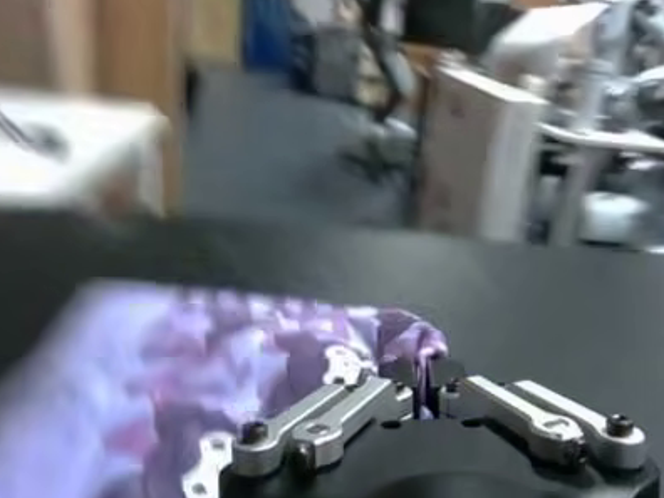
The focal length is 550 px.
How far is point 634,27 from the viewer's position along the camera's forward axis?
2485mm

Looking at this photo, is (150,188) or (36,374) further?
(150,188)

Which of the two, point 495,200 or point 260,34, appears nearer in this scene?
point 495,200

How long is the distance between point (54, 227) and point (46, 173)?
0.681 ft

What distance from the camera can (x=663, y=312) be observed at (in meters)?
0.536

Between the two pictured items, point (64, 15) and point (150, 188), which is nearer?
point (150, 188)

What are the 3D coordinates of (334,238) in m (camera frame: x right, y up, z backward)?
(0.005, 0.012, -0.633)

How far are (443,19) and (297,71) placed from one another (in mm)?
4638

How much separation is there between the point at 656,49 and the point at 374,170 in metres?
1.787

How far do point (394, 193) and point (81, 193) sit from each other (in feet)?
8.719

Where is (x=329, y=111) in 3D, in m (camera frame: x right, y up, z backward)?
(-0.007, 1.367, -5.488)

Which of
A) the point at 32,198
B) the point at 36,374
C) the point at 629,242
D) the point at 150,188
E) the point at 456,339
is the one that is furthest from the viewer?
the point at 629,242

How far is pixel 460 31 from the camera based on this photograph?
6.773 feet

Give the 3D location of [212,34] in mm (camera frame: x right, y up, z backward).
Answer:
(-1505, 2745, -7193)

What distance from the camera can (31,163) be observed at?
798 mm

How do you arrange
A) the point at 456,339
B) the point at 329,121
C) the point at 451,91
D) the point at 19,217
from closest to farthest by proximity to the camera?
the point at 456,339 < the point at 19,217 < the point at 451,91 < the point at 329,121

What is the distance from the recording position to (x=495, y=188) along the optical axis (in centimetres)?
135.3

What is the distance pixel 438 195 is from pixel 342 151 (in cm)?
222.0

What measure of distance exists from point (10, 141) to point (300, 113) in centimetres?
452.1

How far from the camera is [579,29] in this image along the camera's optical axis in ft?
7.129

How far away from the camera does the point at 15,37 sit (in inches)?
68.53

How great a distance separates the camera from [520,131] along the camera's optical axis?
1.300 metres

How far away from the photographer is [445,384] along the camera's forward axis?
0.212 meters
